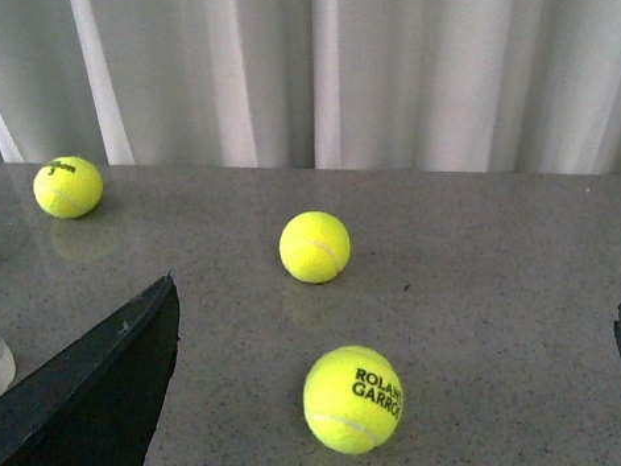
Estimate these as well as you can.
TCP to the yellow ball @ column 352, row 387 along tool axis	145 mm
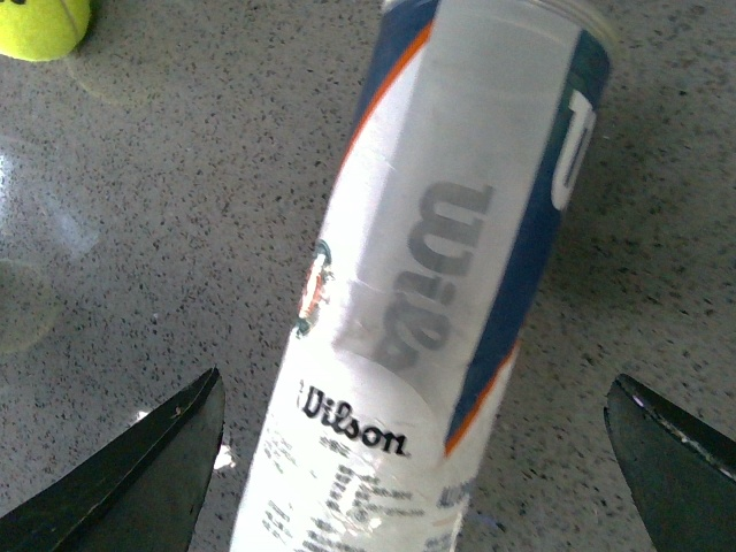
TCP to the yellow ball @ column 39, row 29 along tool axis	196 mm
